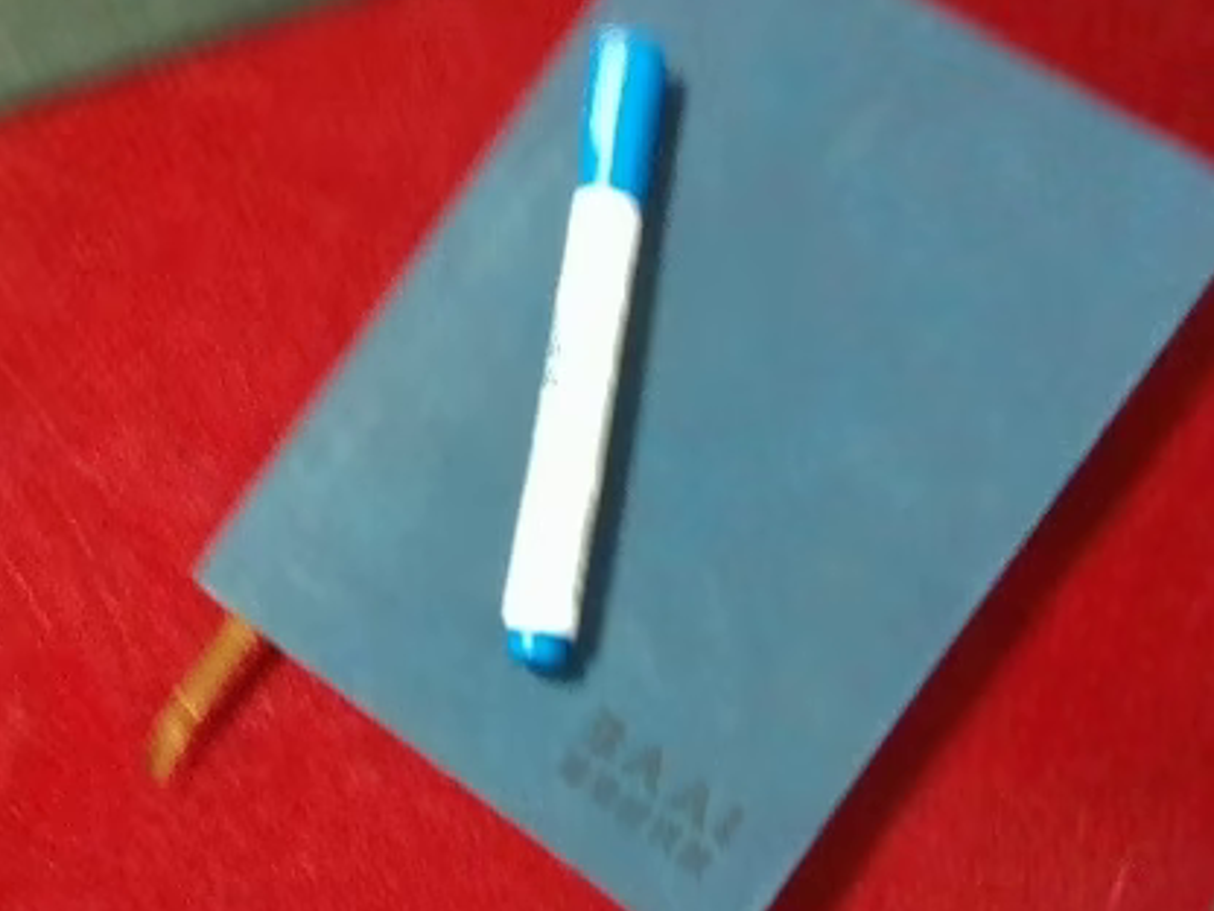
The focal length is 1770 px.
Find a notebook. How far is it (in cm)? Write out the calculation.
Pixel: (926, 261)
Opposite edges: (454, 775), (977, 33)
Apparent size = √((977 - 454)² + (775 - 33)²) = 908 px
Physical size ≈ 21.4 cm
Distance from the camera = focal length × physical size / apparent size = 1770 × 21.4 / 908 = 41.7 cm
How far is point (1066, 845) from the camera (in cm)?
41.1
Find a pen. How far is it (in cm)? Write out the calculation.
Pixel: (544, 597)
Opposite edges: (532, 667), (635, 33)
Apparent size = √((635 - 532)² + (667 - 33)²) = 642 px
Physical size ≈ 15.2 cm
Distance from the camera = focal length × physical size / apparent size = 1770 × 15.2 / 642 = 41.9 cm
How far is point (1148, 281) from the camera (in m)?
0.409
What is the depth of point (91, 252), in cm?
46.8
